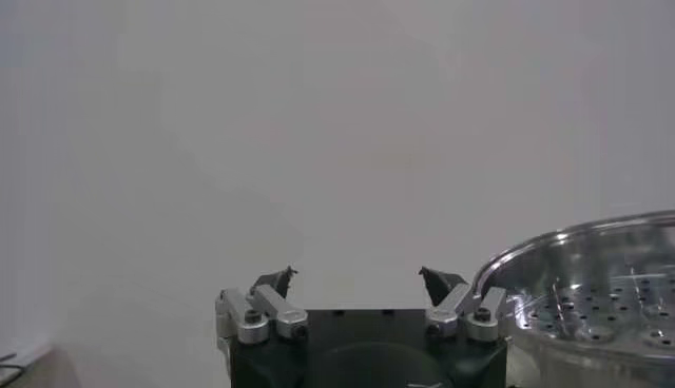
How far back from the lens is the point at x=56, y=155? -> approx. 0.536 meters
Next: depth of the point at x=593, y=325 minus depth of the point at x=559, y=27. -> approx. -0.225 meters
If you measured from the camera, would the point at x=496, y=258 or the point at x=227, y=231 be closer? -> the point at x=496, y=258
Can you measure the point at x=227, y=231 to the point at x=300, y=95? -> approx. 0.251 meters
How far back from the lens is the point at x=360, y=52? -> approx. 0.549 meters
